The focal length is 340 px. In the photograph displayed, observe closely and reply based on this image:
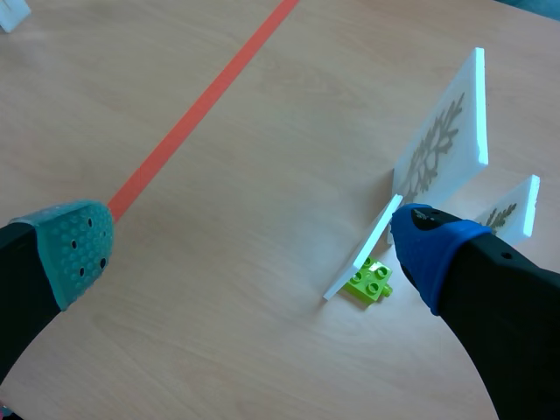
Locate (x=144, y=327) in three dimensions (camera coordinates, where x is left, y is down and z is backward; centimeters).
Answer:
(11.6, 9.9, -28.0)

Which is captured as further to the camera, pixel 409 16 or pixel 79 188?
pixel 409 16

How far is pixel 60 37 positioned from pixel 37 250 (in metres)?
0.462

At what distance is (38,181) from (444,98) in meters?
0.375

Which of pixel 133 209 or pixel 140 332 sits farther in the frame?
pixel 133 209

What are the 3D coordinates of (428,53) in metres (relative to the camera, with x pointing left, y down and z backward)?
(-0.187, -0.203, -0.444)

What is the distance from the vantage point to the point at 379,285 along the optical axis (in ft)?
0.935

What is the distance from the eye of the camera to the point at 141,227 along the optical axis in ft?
1.044

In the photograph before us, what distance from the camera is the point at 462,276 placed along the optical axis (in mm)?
83

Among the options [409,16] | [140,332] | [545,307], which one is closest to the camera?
[545,307]

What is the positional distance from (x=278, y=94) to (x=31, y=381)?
0.352 m

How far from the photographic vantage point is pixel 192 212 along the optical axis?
32.8 centimetres

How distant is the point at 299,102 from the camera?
394mm

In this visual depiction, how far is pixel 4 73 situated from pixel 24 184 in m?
0.159

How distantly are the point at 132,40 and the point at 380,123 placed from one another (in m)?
0.322

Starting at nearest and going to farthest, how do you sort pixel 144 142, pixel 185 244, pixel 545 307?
pixel 545 307, pixel 185 244, pixel 144 142

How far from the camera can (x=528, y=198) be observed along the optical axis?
0.241 metres

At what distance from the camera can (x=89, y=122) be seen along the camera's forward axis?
1.204ft

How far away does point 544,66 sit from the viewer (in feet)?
1.463

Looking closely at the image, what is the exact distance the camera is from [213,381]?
266 mm

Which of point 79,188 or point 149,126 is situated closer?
point 79,188

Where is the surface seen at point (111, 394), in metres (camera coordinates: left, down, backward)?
(0.133, 0.142, -0.258)

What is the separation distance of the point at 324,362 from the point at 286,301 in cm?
5.7
